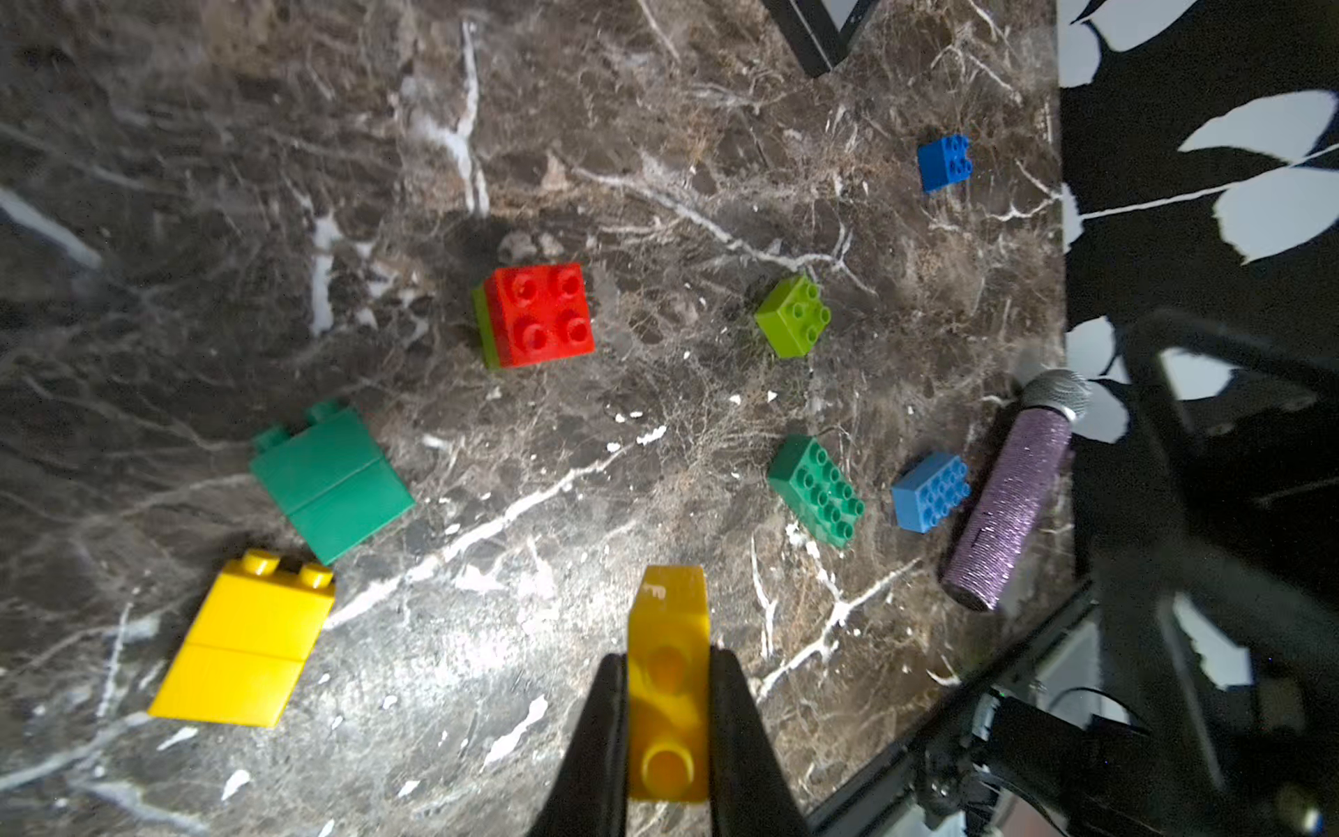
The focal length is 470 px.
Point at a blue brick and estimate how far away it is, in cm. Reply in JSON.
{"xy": [932, 489], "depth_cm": 34.2}
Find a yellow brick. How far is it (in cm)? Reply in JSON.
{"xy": [220, 687], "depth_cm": 13.9}
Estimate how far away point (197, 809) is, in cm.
14.8
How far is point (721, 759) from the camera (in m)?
0.061
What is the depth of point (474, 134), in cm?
19.1
